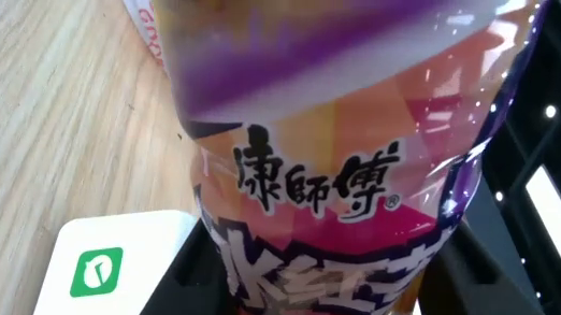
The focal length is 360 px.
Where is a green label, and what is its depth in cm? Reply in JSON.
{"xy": [96, 277], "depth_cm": 12.0}
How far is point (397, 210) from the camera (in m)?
0.065
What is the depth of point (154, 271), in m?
0.121
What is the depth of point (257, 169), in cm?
6.2
